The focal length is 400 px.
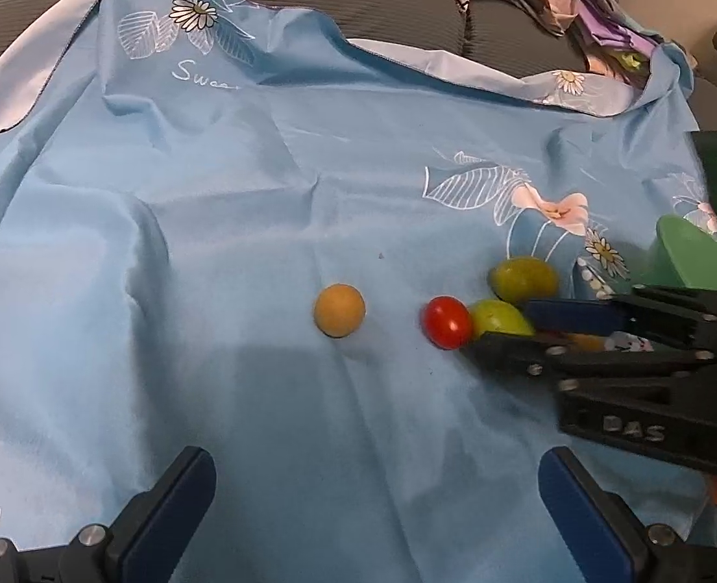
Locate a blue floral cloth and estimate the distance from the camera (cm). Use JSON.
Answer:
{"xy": [250, 187], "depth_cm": 22.6}

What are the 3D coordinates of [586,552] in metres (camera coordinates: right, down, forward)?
(0.052, 0.058, 0.065)

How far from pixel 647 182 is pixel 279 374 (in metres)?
0.721

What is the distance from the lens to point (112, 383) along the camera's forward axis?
0.132 m

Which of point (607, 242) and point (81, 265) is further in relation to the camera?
point (607, 242)

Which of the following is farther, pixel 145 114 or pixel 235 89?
pixel 235 89

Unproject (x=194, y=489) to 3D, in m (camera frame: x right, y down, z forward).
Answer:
(-0.044, 0.050, 0.089)

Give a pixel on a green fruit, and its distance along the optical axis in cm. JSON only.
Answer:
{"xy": [498, 317], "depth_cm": 20.2}

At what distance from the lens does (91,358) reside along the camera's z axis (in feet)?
0.466

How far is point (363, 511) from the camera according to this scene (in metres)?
0.146

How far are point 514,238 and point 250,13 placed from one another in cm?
36.5

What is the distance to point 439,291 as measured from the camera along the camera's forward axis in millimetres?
245

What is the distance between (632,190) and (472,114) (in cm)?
29.9

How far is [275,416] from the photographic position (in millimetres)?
167

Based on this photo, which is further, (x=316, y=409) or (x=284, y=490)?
(x=316, y=409)

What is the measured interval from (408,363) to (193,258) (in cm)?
13.4

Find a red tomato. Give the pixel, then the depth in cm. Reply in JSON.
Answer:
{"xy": [446, 322], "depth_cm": 20.4}

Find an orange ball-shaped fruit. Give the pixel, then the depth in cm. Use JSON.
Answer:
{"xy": [340, 310], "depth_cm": 19.4}

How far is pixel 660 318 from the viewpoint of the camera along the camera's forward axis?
0.149 meters

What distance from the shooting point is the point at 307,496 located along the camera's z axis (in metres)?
0.145

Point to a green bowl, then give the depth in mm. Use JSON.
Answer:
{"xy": [685, 258], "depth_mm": 291}

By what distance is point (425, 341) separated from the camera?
21.5 cm
